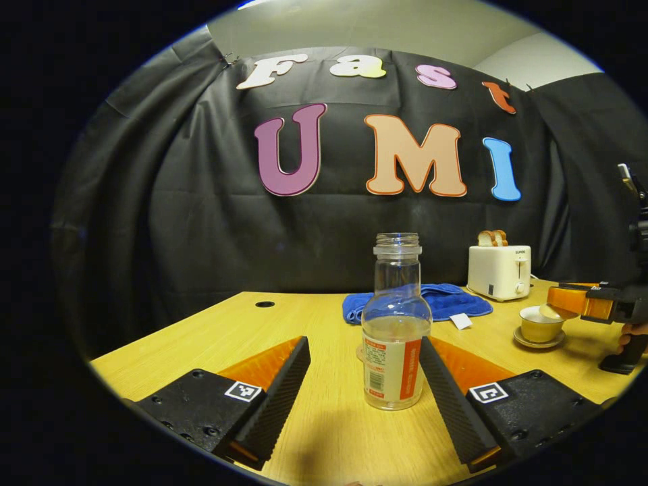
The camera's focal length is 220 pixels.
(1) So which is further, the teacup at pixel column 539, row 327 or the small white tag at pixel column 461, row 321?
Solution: the small white tag
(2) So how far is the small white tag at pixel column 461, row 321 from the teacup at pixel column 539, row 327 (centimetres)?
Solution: 16.3 centimetres
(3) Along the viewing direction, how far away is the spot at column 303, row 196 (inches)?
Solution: 24.1 inches
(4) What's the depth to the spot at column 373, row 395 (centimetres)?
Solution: 14.5 centimetres
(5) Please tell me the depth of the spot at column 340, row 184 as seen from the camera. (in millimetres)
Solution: 592 millimetres
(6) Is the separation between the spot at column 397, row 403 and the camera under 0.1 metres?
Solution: nope
